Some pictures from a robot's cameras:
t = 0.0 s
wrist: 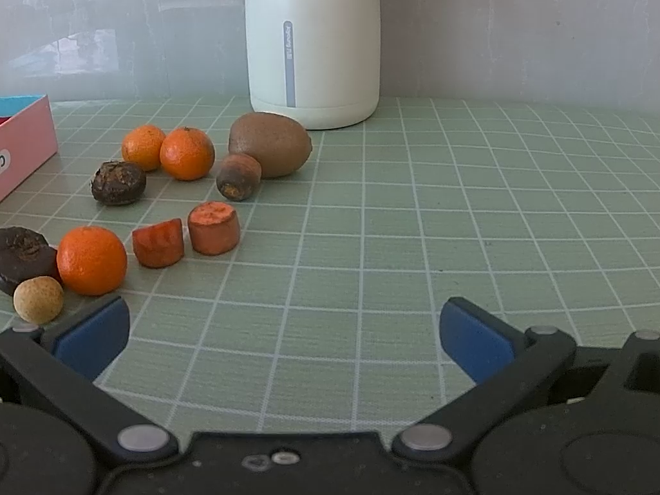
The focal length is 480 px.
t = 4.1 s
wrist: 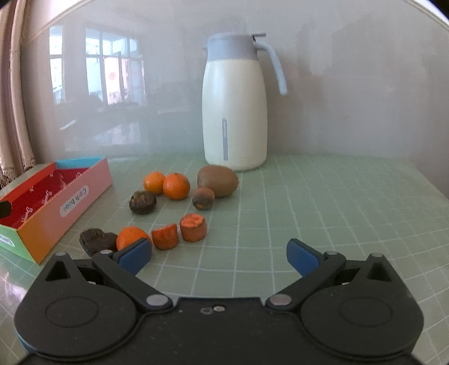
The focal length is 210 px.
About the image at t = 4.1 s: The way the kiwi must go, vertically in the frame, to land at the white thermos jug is up.
